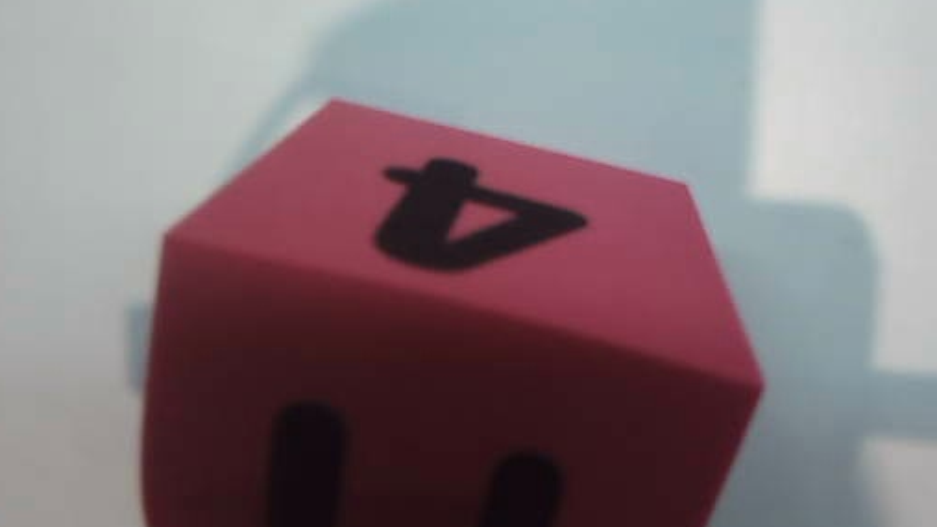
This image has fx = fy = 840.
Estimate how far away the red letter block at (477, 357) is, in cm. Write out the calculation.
Physical span ~ 4.9 cm
Edge pixels: (152, 357), (753, 357)
Span in pixels = 753 - 152 = 601 px
Distance from the camera = focal length * physical span / span in pixels = 840 * 4.9 / 601 = 6.8 cm
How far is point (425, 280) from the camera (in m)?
0.068
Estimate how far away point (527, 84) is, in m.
0.154
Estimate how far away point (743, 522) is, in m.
0.157
